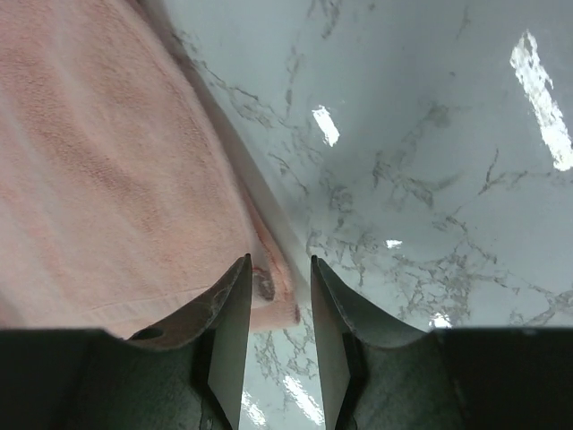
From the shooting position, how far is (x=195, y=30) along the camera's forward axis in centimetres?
13.8

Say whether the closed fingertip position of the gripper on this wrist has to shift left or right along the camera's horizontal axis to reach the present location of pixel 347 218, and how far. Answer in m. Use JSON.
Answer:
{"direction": "right", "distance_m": 0.029}

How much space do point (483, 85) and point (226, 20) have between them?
93 millimetres

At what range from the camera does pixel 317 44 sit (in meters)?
0.123

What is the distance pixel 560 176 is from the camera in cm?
11.3

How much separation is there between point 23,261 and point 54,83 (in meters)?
0.166

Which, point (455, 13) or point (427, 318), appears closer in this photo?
point (455, 13)

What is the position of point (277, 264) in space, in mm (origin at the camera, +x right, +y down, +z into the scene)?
(-3, 25, 177)

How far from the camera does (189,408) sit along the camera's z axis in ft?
0.204

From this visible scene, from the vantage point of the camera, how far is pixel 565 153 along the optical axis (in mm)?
109

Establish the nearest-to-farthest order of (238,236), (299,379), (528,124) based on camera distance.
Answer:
(528,124)
(238,236)
(299,379)

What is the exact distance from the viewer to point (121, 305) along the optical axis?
243 mm

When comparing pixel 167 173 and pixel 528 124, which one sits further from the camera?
pixel 167 173

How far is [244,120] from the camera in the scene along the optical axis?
14.8 centimetres

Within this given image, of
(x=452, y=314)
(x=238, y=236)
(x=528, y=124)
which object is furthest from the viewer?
(x=238, y=236)

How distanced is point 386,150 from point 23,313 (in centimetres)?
34.4

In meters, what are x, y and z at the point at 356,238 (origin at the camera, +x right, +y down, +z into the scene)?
(0.032, 0.010, 0.154)

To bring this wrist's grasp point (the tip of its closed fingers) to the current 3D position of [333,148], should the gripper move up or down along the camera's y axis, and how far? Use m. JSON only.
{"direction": "up", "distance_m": 0.047}

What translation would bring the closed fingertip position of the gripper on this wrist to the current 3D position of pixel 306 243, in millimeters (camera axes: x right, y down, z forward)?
(12, -8, 17)

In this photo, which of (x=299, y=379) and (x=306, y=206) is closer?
(x=306, y=206)

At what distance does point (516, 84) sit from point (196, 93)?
11.9 centimetres

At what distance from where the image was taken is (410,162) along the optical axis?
5.09 inches

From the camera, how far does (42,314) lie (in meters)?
0.295

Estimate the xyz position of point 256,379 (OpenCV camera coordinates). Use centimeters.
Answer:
(-1.9, 11.1, 23.7)

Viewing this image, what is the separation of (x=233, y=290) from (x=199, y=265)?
0.314 ft

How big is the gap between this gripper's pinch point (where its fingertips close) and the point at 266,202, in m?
0.031
